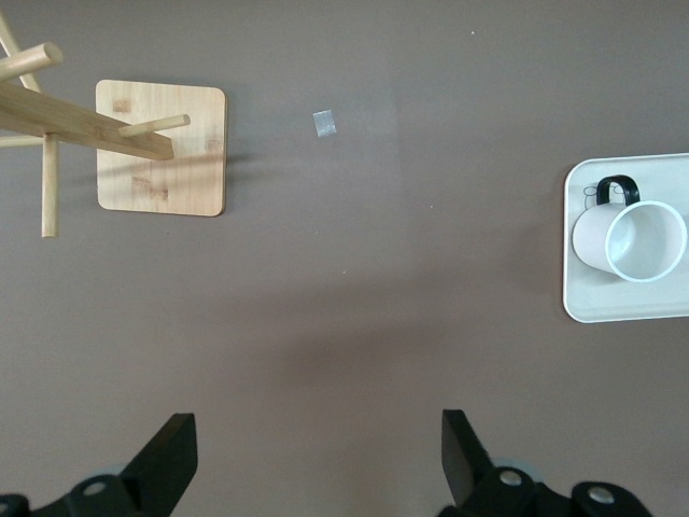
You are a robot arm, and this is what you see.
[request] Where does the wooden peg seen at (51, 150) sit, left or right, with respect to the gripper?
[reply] I'd say left.
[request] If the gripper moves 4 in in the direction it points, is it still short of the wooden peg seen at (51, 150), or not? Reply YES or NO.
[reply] YES.
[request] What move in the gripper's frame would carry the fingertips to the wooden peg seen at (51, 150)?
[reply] It's 8.5 in to the left, 5.3 in up and 6.5 in forward.
